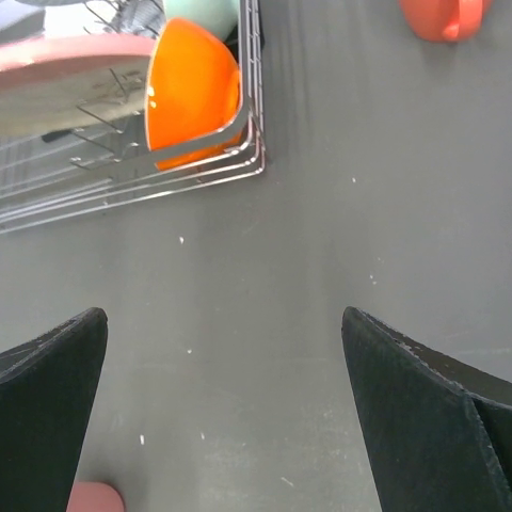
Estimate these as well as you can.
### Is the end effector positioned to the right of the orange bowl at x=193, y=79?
Yes.

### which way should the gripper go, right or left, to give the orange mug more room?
Left.

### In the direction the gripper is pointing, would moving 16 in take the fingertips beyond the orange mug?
Yes.

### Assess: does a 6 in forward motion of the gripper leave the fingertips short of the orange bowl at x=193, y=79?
Yes.

